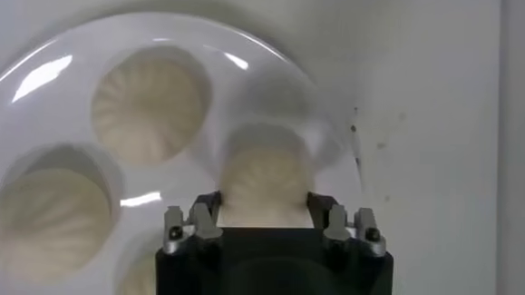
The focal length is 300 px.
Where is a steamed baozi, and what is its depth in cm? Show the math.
Location: (45, 228)
Opposite edges: (19, 179), (73, 271)
Apparent size = √((73 - 19)² + (271 - 179)²) = 107 px
Actual size ≈ 7.4 cm
Distance from the camera = focal length · actual size / apparent size = 300 · 7.4 / 107 = 20.7 cm
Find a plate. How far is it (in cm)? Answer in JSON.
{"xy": [25, 132], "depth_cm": 22.5}
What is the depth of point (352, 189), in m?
0.255
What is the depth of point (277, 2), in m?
0.263
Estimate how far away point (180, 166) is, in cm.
24.8
